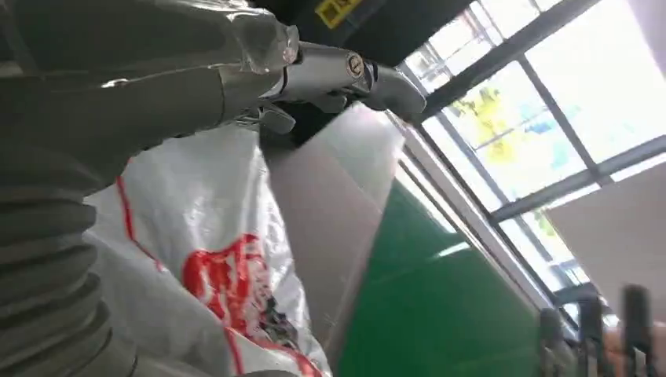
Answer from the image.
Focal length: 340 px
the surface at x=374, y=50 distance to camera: 29 centimetres
